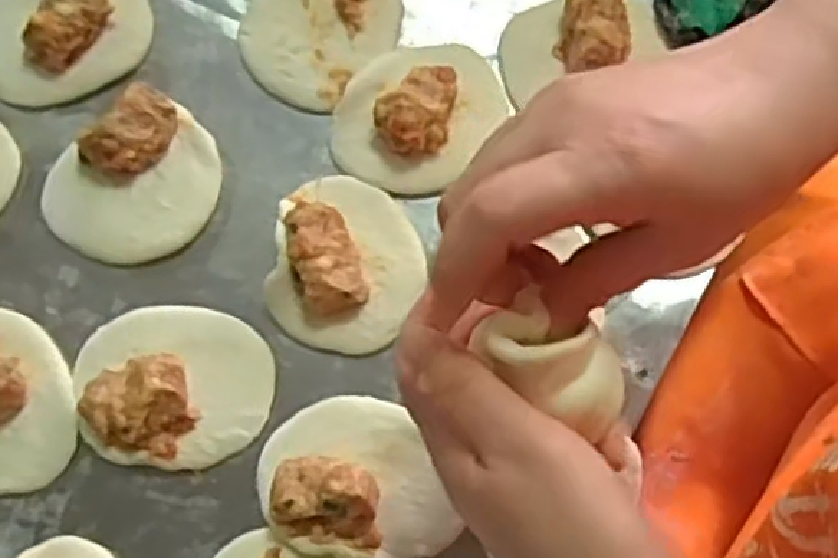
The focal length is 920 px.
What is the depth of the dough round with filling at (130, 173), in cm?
47.5
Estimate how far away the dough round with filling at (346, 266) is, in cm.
46.3
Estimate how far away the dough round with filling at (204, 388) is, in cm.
44.9
